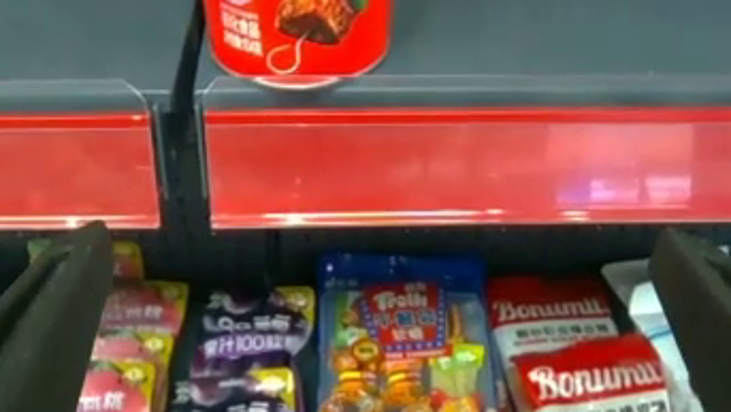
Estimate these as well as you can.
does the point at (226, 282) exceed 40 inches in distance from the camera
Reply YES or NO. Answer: NO
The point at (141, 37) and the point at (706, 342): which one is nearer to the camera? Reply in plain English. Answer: That would be the point at (706, 342).
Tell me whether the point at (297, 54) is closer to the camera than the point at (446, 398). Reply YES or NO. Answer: YES
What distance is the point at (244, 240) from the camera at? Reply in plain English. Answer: It's about 26.4 inches away.
